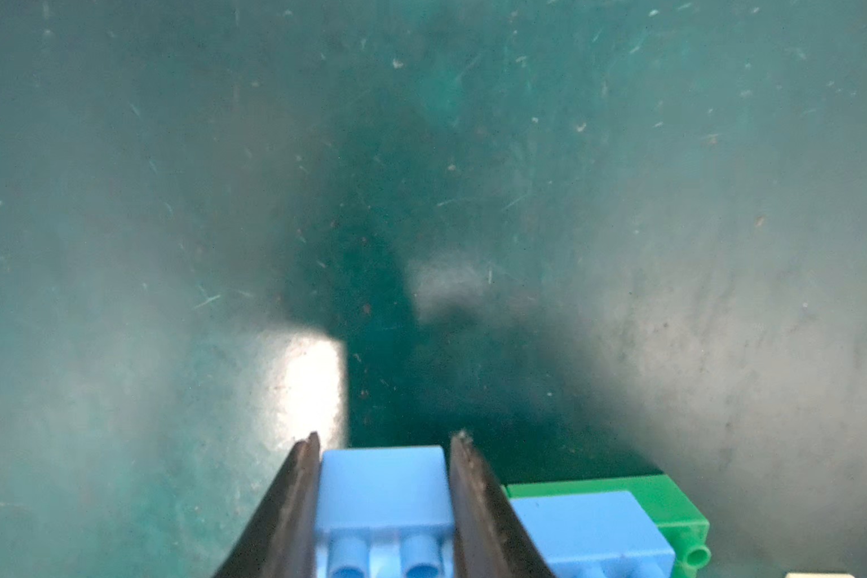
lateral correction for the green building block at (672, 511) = right
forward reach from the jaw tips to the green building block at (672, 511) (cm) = 1.5
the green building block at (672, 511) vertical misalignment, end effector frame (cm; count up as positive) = -4.2
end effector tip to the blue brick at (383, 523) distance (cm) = 1.5
